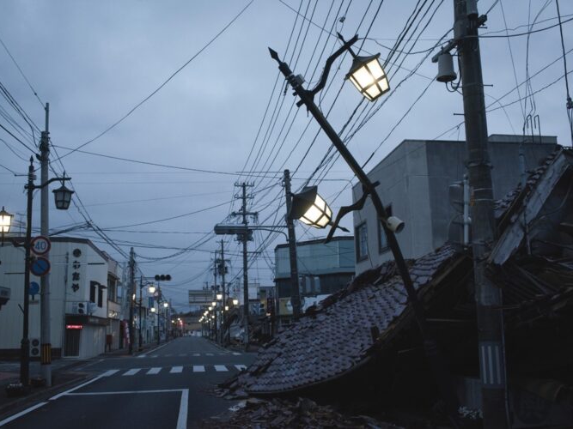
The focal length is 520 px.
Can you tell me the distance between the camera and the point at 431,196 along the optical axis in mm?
20005

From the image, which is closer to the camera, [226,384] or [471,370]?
[471,370]

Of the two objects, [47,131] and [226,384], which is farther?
[47,131]

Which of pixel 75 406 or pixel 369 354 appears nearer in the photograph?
pixel 369 354

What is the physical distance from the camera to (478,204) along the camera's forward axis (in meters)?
6.81

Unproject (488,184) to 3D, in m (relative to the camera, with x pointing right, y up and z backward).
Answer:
(2.62, 0.38, -6.83)

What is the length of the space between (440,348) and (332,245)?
140 ft

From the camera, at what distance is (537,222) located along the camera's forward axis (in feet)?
29.2

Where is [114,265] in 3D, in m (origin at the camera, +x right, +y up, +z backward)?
(-19.04, -5.67, -57.62)

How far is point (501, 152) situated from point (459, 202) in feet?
50.3

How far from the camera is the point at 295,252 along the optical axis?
23635 mm

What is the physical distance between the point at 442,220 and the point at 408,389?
32.5 ft

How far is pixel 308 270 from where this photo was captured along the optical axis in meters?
53.7

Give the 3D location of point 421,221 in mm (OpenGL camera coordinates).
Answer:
(5106, -277, -19888)

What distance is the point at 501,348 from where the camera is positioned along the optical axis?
6.62 m

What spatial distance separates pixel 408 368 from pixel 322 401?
2.03 metres

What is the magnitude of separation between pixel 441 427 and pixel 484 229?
4306 millimetres

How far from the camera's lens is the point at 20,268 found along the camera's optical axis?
131 feet

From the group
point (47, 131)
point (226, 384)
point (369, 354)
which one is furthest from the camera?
point (47, 131)

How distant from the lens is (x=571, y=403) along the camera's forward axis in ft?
25.4

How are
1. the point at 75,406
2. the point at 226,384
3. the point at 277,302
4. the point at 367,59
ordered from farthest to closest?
1. the point at 277,302
2. the point at 226,384
3. the point at 75,406
4. the point at 367,59

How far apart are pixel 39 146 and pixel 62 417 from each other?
11004 millimetres

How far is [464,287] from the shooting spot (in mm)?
10202
